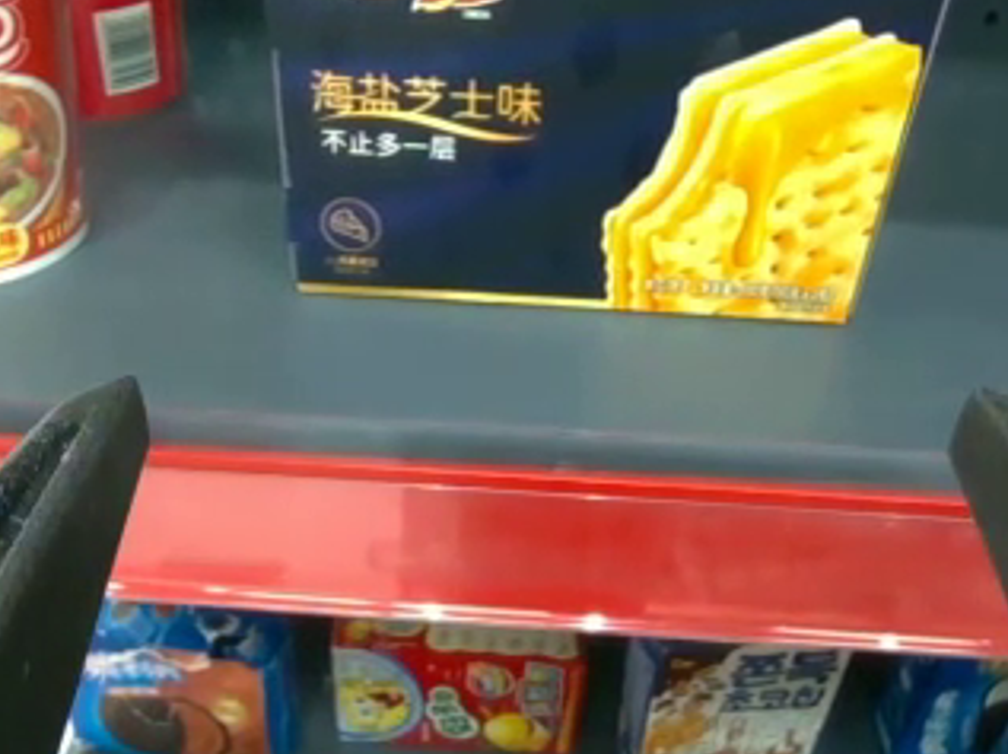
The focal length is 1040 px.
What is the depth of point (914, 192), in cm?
33.9
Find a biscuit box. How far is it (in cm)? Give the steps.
Pixel: (599, 71)
Opposite edges: (281, 106), (914, 106)
Apparent size = 914 − 281 = 633 px
Real size ≈ 15.0 cm
Distance = focal length × real size ÷ apparent size = 1040 × 15.0 ÷ 633 = 24.6 cm
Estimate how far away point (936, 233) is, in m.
0.317
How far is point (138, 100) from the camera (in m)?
0.367
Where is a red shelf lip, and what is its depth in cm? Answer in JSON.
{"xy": [322, 532], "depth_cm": 24.4}
